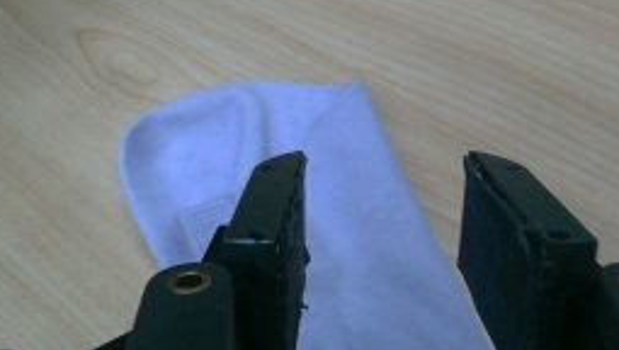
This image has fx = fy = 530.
Question: distance from pixel (319, 74) to pixel (183, 164), in meters?
Answer: 0.059 m

Question: By how much does the camera's distance to pixel (25, 215) exceed its distance to pixel (222, 261), in meters?
Answer: 0.104 m

Question: Find the depth of pixel (319, 74). (Unit: meters)
Answer: 0.194 m

Question: Give me the depth of pixel (57, 149). (Unit: meters)
Answer: 0.188 m

Question: Does pixel (183, 164) or pixel (535, 1) sit farther from the camera?
Answer: Pixel (535, 1)

Question: Kindly provide the distance between pixel (479, 96) and pixel (222, 261). (Unit: meters)
Answer: 0.137 m

Question: What is the depth value of pixel (479, 96), in meters?
Answer: 0.182 m

